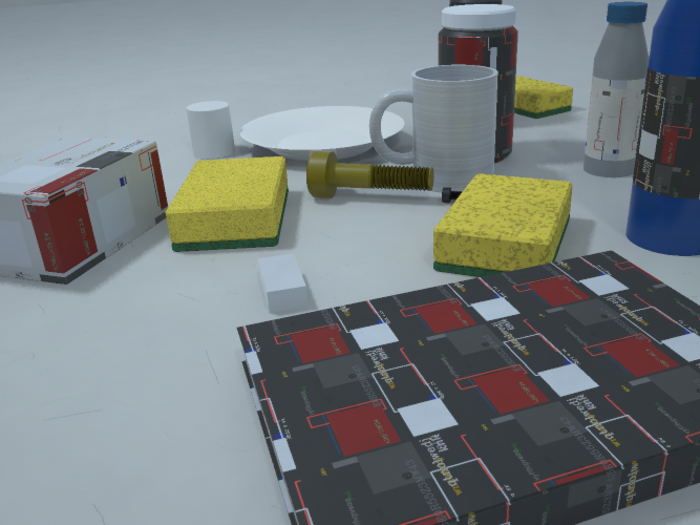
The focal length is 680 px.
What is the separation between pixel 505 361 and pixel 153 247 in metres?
0.290

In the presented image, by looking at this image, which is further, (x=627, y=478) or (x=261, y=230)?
(x=261, y=230)

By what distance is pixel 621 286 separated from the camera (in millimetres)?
362

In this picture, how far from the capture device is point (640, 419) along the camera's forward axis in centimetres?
26.5

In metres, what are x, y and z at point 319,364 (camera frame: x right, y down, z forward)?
(-0.014, 0.047, 0.313)

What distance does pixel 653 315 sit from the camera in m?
0.334

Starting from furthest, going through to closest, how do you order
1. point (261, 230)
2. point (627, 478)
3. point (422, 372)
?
1. point (261, 230)
2. point (422, 372)
3. point (627, 478)

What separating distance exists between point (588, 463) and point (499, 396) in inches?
1.92

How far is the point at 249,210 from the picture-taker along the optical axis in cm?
47.3

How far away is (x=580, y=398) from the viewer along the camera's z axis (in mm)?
280

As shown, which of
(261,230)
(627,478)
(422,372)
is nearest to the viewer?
(627,478)

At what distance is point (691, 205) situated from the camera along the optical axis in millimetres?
421

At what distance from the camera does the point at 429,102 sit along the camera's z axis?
537 mm

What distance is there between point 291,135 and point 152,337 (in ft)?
1.279

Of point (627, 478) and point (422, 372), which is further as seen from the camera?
point (422, 372)

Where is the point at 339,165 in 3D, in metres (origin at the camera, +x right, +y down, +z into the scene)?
(-0.008, -0.079, 0.553)

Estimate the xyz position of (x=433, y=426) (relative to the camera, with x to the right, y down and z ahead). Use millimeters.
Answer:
(33, 65, 270)

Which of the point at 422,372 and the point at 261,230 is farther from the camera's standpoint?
the point at 261,230

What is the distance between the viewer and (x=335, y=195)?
0.572 metres

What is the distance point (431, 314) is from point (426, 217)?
182mm

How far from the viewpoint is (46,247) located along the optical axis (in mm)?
441

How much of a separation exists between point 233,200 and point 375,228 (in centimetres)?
10.4

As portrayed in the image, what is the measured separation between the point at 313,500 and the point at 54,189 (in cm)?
28.9
